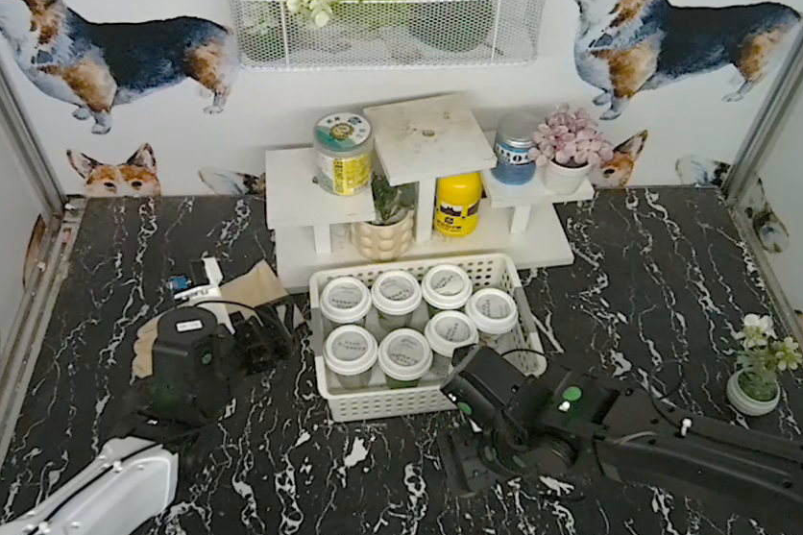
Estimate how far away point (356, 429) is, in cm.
96.2
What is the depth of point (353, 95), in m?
1.117
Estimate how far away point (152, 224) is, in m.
1.204
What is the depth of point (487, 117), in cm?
101.3
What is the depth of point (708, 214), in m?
1.222
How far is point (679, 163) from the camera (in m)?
1.252
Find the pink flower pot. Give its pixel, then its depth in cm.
(566, 144), 94.3 cm
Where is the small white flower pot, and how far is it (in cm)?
(754, 389), 94.2 cm
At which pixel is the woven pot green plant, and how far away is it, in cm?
(388, 233), 107.7 cm
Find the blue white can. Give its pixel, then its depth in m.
(513, 163), 1.001 m
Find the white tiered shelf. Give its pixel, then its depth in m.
(435, 197), 1.087 m
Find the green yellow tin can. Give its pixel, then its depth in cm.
(344, 140), 96.5 cm
